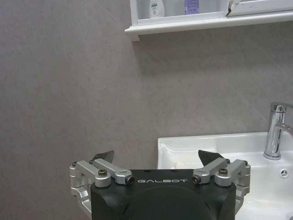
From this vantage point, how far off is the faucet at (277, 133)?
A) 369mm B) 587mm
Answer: B) 587mm
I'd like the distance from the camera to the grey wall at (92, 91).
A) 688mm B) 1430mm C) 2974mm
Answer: A) 688mm
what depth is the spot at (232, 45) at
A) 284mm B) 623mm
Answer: B) 623mm
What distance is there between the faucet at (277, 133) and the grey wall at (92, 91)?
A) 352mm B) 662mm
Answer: B) 662mm
